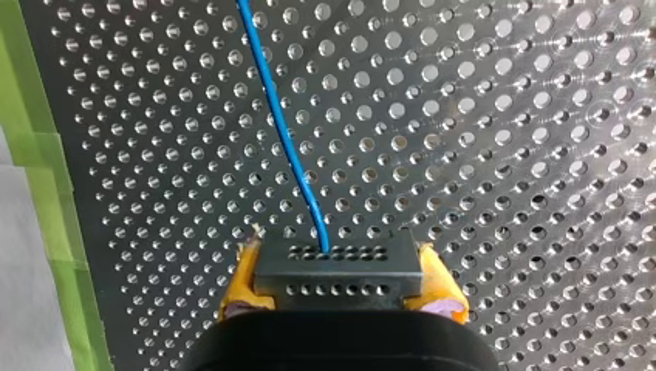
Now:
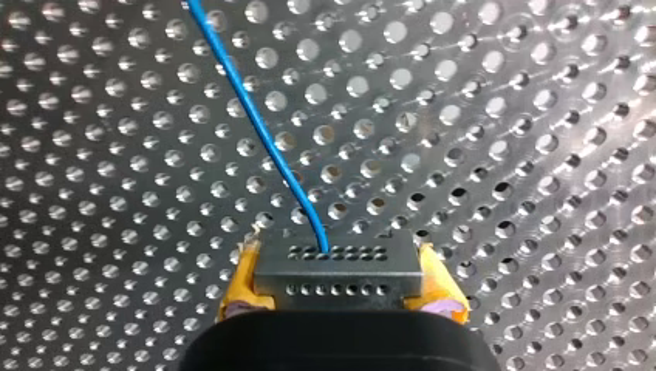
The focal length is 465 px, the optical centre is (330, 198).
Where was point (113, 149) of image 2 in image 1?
[263, 164]
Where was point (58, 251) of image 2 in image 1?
[202, 237]
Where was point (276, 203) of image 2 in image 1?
[385, 220]
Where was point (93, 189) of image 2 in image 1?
[240, 192]
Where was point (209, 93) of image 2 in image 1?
[347, 131]
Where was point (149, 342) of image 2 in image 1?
hidden
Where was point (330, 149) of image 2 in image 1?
[437, 184]
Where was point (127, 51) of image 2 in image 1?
[289, 93]
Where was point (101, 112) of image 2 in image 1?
[259, 135]
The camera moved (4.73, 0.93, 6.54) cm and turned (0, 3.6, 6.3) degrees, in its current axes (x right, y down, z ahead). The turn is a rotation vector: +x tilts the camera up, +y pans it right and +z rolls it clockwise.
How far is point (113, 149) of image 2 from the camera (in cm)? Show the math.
In image 1: (263, 164)
Lens distortion: small
With the camera's turn undone = (263, 164) rotated by (0, -3.6, -6.3) degrees = (230, 173)
Parallax in x = 230 - 113 = 117 px
Pixels from centre = 230 - 330 = -100 px
Depth = (focal length · move right - pixels from centre · move ahead) / parallax = (465 · 4.73 - (-100) · 6.54) / 117 = (2199.45 - (-654)) / 117 = 2853.45 / 117 = 24.4 cm
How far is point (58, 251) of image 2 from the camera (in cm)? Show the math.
In image 1: (202, 237)
Lens distortion: small
With the camera's turn undone = (202, 237) rotated by (0, -3.6, -6.3) degrees = (175, 253)
Parallax in x = 175 - 58 = 117 px
Pixels from centre = 175 - 330 = -155 px
Depth = (focal length · move right - pixels from centre · move ahead) / parallax = (465 · 4.73 - (-155) · 6.54) / 117 = (2199.45 - (-1013.7)) / 117 = 3213.15 / 117 = 27.5 cm
